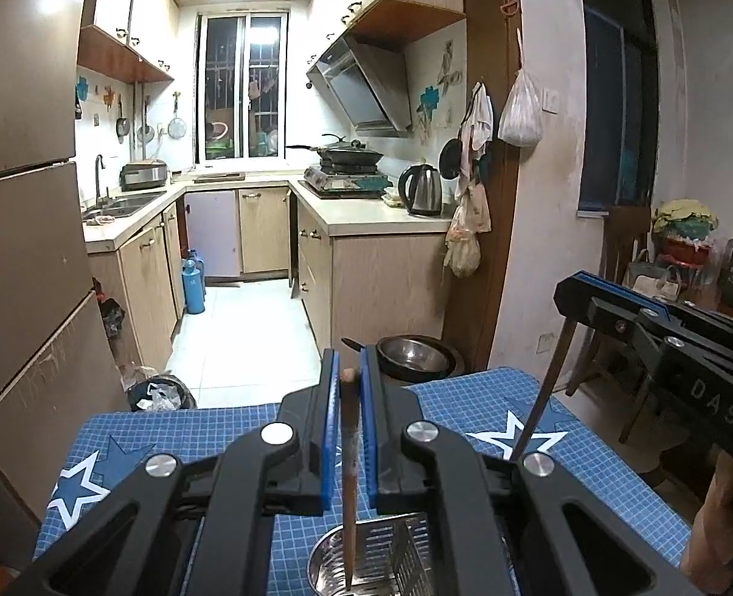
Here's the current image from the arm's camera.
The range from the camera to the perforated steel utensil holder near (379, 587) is 0.3 m.
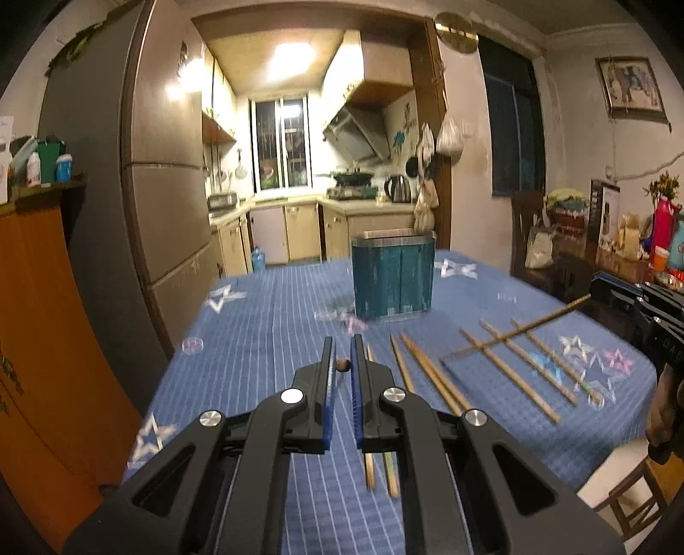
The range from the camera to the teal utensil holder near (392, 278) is 0.4 m.
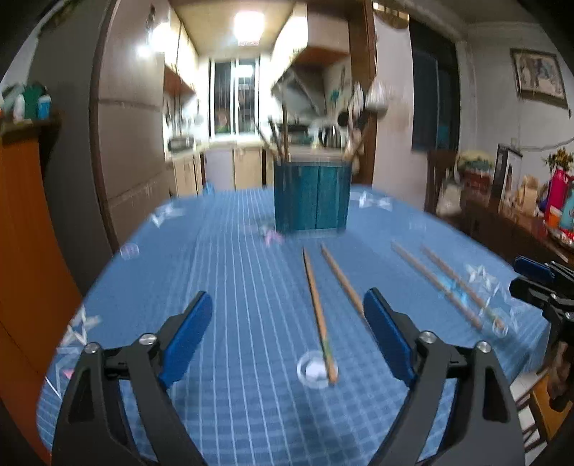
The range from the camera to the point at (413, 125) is 1.3 m.
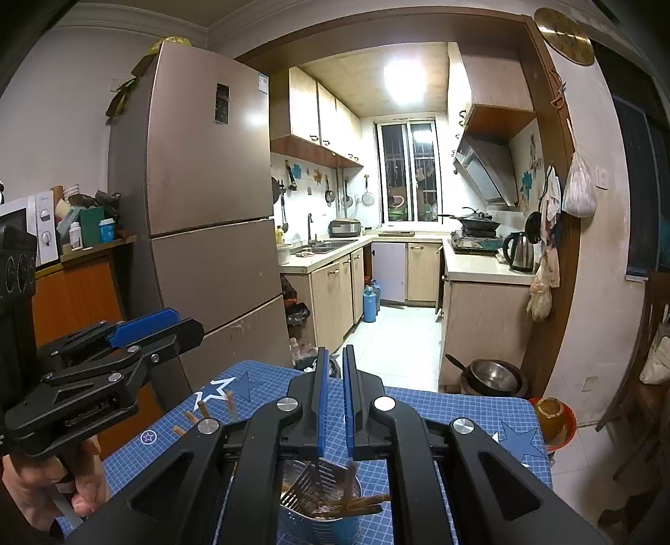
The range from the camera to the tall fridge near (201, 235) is 0.7 m.
